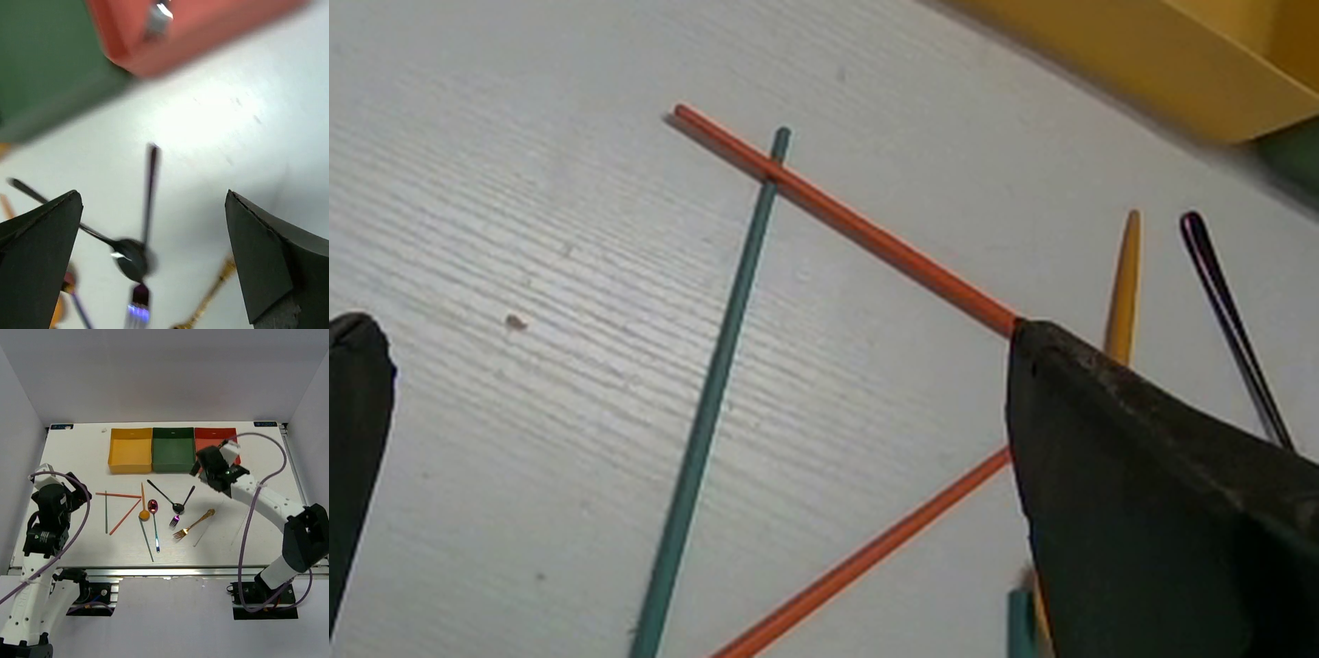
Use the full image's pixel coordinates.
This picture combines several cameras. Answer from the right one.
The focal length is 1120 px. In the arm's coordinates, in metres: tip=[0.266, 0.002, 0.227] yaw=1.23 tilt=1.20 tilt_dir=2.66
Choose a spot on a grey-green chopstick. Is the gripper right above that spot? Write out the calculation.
Grey-green chopstick: pixel (707, 407)
Where the gripper would land: (476, 459)
Offset right in the picture ≈ 0.074 m
Offset up in the picture ≈ 0.019 m
Picture right, in the arm's axes = (cos(yaw), sin(yaw)) = (cos(1.23), sin(1.23)) = (0.334, 0.942)
Picture up, in the arm's axes = (-sin(yaw), cos(yaw)) = (-0.942, 0.334)
Move = offset right × picture right + offset up × picture up = 0.074 × (0.334, 0.942) + 0.019 × (-0.942, 0.334) = (0.007, 0.076) m
Goal = tip + move = (0.266, 0.002) + (0.007, 0.076) = (0.273, 0.078) m
Distance to move = √(0.007² + 0.076²) = 0.076 m
Lined up (within 0.02 m)? 0.076 ≥ 0.02, so no
